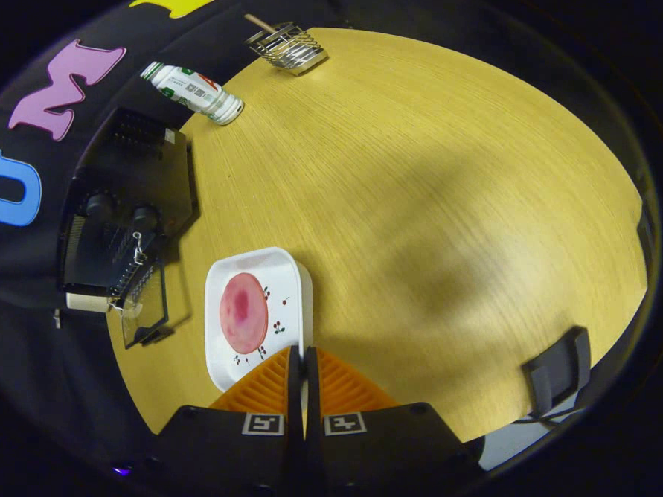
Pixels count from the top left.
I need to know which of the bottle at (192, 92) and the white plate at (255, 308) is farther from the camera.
the bottle
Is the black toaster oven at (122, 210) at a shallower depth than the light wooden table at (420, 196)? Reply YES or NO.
NO
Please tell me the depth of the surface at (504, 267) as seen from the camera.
141 mm
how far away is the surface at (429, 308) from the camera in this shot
162 mm
